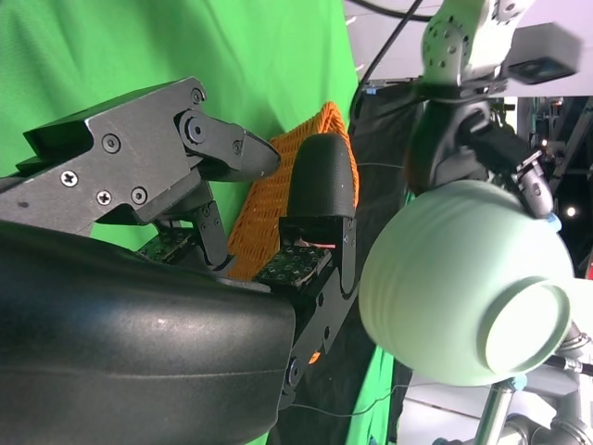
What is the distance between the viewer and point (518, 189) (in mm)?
298

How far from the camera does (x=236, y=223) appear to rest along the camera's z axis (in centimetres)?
40.0

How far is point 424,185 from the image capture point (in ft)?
1.127

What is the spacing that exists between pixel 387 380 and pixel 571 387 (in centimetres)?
81.9

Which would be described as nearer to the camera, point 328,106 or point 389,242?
point 389,242

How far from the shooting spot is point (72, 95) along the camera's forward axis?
225 millimetres

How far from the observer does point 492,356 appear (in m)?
0.290

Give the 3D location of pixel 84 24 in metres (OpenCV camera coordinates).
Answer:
(-0.140, -0.127, 0.229)

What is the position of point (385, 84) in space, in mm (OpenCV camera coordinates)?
(280, -459, 1197)

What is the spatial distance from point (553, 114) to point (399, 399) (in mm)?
4874

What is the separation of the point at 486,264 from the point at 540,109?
5.432m

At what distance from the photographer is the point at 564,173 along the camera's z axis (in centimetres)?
442.9

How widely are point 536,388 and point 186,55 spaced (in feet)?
5.145

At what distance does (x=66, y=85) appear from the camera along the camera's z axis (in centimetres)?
22.0

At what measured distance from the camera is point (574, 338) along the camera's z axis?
1.304 m

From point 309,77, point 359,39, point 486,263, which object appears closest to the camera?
point 486,263

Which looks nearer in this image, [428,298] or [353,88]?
[428,298]

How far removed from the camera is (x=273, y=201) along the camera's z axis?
377 mm

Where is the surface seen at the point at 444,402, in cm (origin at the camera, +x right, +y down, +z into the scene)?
(60.0, 76.3, 150.0)

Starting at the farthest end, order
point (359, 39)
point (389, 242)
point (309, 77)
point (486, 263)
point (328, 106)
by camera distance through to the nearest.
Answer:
1. point (359, 39)
2. point (309, 77)
3. point (328, 106)
4. point (389, 242)
5. point (486, 263)

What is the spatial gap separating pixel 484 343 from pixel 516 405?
138.8 centimetres

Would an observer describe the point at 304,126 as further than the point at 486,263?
Yes

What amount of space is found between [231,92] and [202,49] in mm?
56
